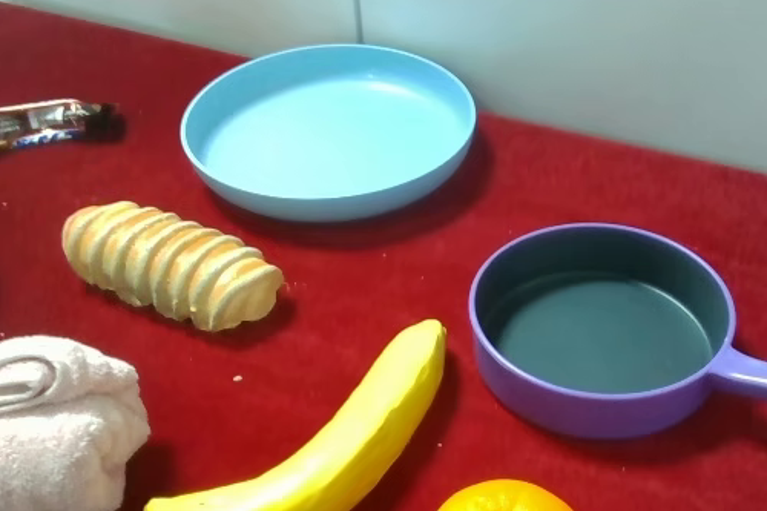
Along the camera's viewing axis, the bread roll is 53.5 cm out.
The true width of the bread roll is 5.7 cm.
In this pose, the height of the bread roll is 4.2 cm.
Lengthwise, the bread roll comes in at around 14.3 cm.
